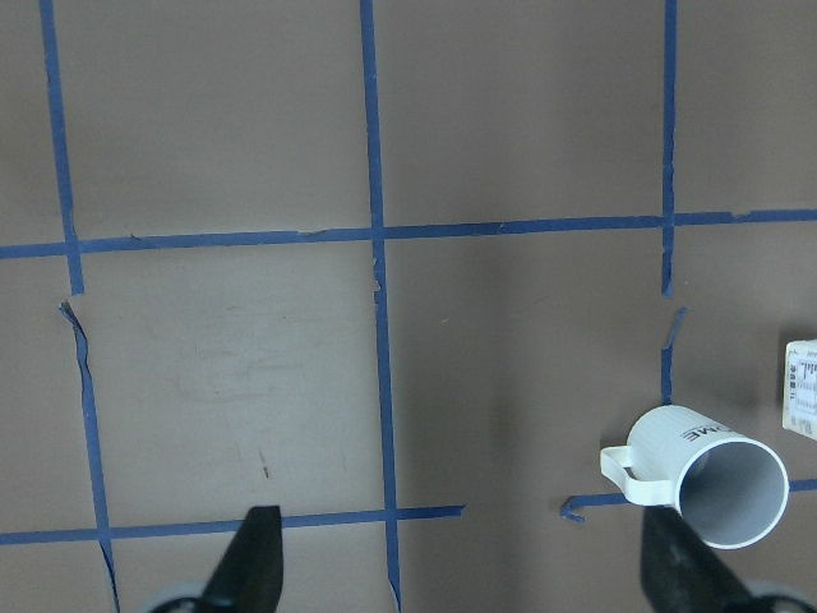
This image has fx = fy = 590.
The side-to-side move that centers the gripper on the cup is 9.2 inches to the right.
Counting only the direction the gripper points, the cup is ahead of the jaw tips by 11.9 inches.
